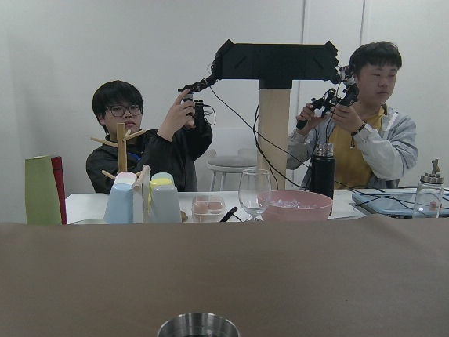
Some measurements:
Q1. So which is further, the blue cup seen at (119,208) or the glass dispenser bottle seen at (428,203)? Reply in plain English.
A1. Depth comparison of the blue cup seen at (119,208) and the glass dispenser bottle seen at (428,203): the farther is the glass dispenser bottle.

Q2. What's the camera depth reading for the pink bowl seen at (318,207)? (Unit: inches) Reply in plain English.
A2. Seen from the camera, the pink bowl seen at (318,207) lies at a depth of 39.2 in.

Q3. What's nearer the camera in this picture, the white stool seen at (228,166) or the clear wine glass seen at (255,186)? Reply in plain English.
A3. Of the white stool seen at (228,166) and the clear wine glass seen at (255,186), nearest the camera position is the clear wine glass.

